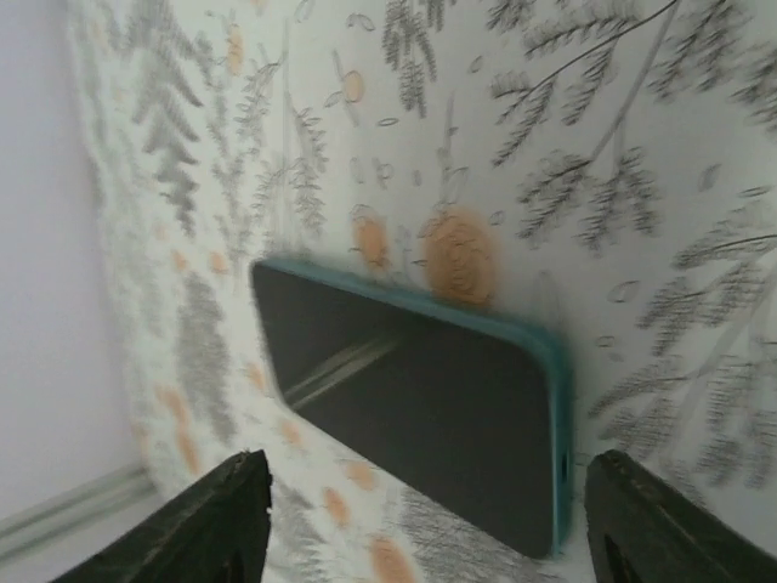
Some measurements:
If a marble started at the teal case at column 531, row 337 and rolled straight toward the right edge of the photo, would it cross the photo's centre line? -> No.
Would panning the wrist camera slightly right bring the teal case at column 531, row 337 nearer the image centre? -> Yes.
